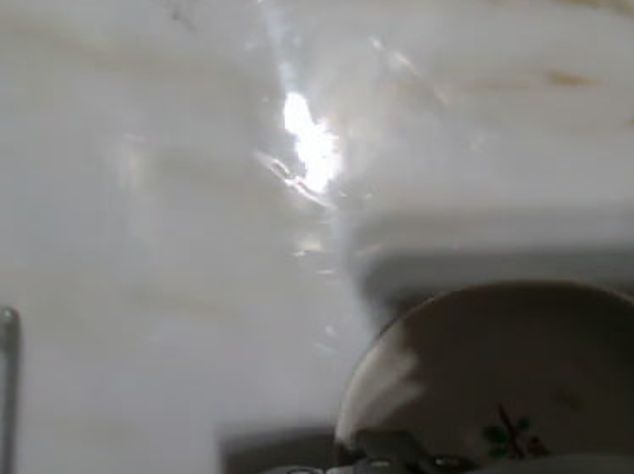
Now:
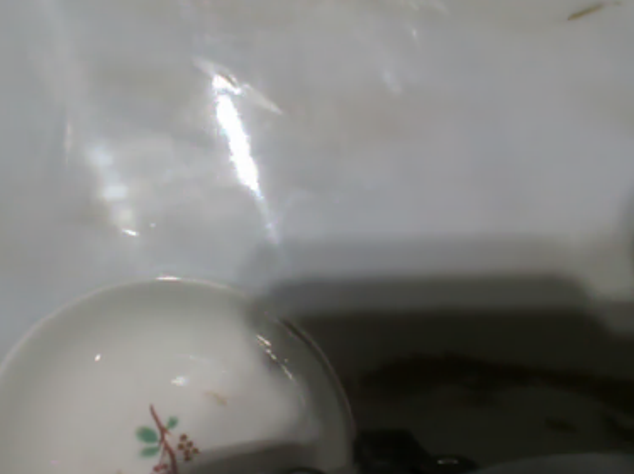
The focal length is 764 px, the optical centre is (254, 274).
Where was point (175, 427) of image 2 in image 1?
out of view
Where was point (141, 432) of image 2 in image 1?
out of view
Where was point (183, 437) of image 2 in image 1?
out of view
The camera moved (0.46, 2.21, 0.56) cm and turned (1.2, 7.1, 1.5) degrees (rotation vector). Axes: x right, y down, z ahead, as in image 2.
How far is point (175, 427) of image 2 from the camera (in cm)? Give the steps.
Same point in image 1: out of view, so can't triangulate
Depth ≈ 20.8 cm
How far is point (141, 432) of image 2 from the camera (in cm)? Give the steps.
Same point in image 1: out of view, so can't triangulate
Depth ≈ 20.7 cm
